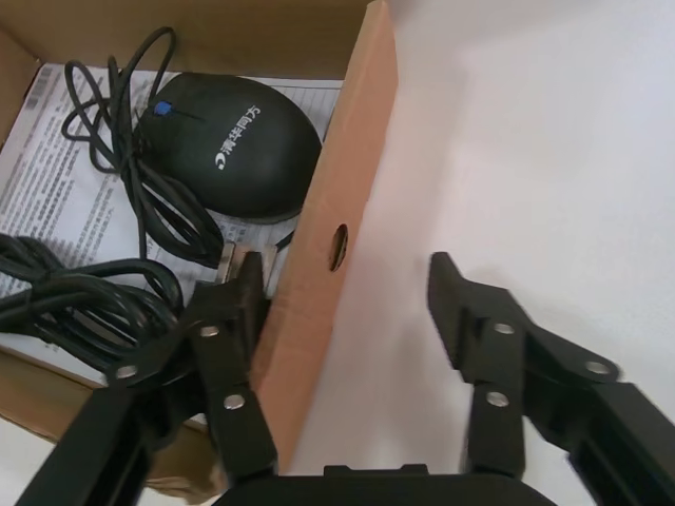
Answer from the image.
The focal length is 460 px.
Query: I'd like to know which is nearer the camera: the leaflet at 47,185 or the surface at 425,40. Answer in a sentence.
Result: The closer one is the surface at 425,40.
Query: Which is the more distant of the mouse at 232,143 and the surface at 300,72? Answer in a sentence.
Result: The surface at 300,72 is farther.
Query: What depth does the camera see the surface at 361,40 at? Answer in a sentence.
Result: I'd estimate 0.160 m.
Query: Report the depth value at the surface at 311,319. Tell me briefly.
Result: 0.166 m, roughly.
Query: Please report the distance between the lens and the surface at 132,452. Tell me briefly.
Result: Approximately 0.090 m.
Query: What's the depth to the surface at 591,203? Answer in a sentence.
Result: It's roughly 0.179 m from the lens.
Query: Is distance camera to the surface at 603,80 smaller than 0.1 m? True or false?
Result: False
Query: So how far is the mouse at 232,143 from the leaflet at 47,185? Tell me briefly.
Result: 0.143 m
